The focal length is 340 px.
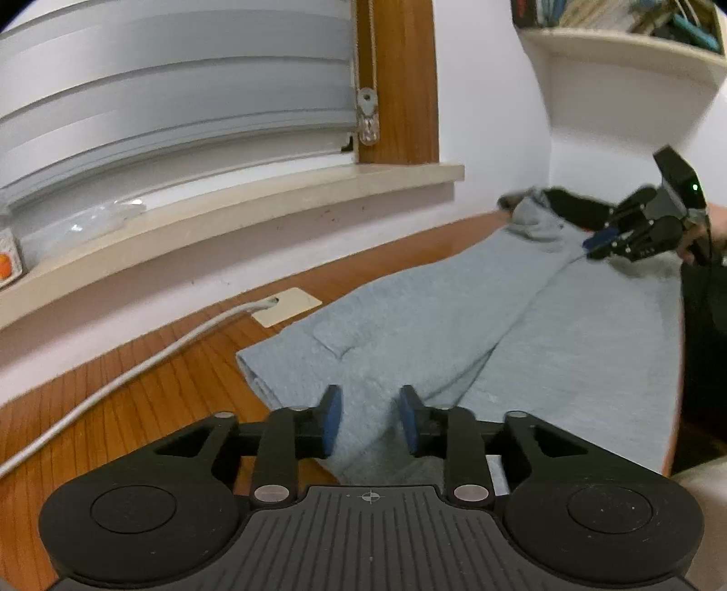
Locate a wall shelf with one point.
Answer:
[627,46]

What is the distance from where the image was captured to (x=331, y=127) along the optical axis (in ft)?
1.48

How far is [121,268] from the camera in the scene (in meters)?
0.24

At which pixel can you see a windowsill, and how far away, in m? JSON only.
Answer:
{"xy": [227, 218], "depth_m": 0.298}

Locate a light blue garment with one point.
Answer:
[455,328]

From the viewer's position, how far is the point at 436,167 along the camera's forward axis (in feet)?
1.56

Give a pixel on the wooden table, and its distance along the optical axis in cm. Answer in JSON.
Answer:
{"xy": [136, 409], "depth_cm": 21.0}

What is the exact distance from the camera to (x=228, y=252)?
1.163ft

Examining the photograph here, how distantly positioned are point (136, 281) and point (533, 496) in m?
0.37

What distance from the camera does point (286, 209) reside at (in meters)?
0.34

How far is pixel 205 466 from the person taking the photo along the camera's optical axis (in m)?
0.07

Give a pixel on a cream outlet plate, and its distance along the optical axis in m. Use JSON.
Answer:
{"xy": [286, 307], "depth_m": 0.344}

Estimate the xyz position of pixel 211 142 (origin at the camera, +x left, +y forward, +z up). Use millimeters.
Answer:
(194, 344, 205)

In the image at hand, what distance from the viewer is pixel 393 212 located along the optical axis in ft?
1.65

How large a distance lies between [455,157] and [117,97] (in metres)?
0.54

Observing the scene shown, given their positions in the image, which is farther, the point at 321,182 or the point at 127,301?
the point at 321,182

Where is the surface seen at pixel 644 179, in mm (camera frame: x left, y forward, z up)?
(-743, 641, 356)

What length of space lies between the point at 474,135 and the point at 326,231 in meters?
0.38

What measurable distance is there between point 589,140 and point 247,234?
92.0 centimetres

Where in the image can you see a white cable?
[136,368]

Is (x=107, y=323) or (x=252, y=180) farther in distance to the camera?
(x=252, y=180)

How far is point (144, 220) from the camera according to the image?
28.4 centimetres

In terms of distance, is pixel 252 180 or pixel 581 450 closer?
pixel 581 450
